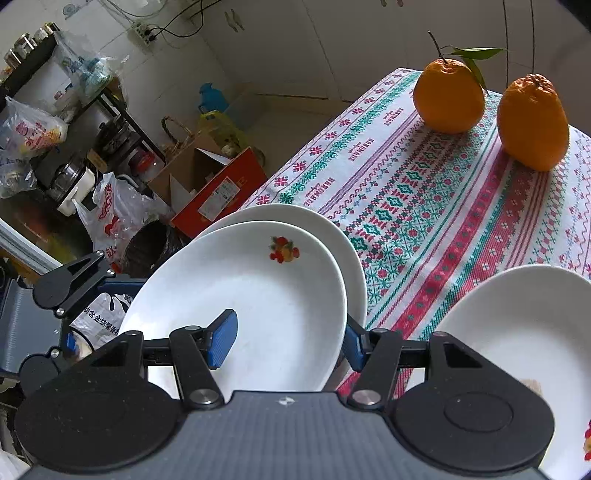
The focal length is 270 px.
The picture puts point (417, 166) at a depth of 232 mm.
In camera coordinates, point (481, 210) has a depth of 187 mm.
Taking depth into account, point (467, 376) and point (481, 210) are 186 mm apart.
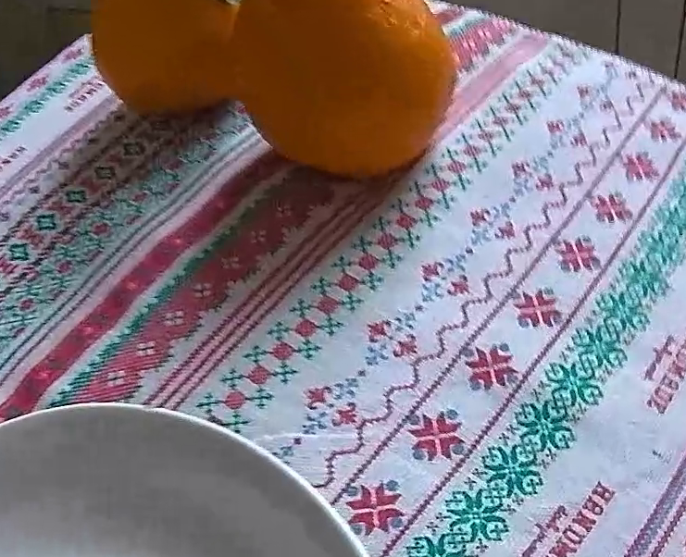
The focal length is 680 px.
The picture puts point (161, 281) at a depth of 250 mm.
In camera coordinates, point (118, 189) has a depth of 293 mm.
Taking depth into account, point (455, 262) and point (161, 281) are 106 mm apart.
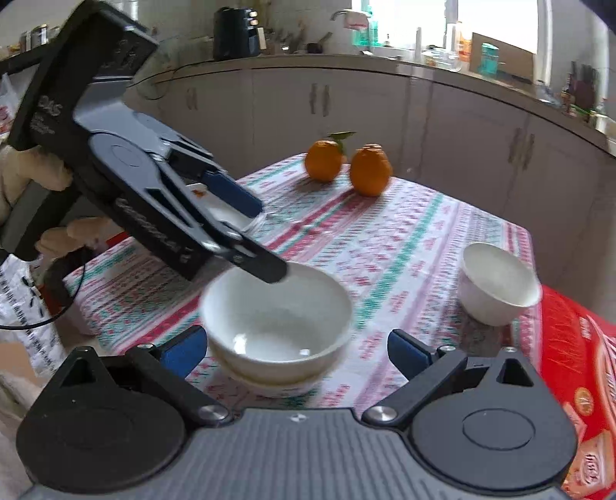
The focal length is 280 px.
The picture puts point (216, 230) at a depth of 127 mm.
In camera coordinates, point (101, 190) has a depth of 96 mm.
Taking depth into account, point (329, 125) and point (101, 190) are 1189 mm apart.
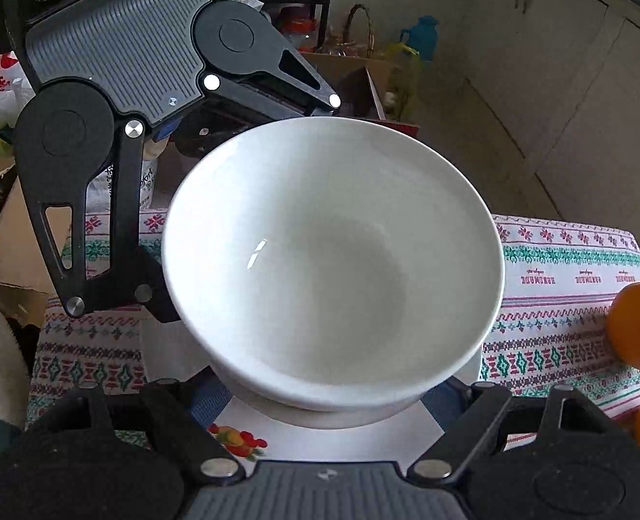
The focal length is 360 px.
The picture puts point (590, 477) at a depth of 40 mm.
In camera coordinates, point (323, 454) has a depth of 162 mm.
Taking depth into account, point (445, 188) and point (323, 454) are 136 mm apart.
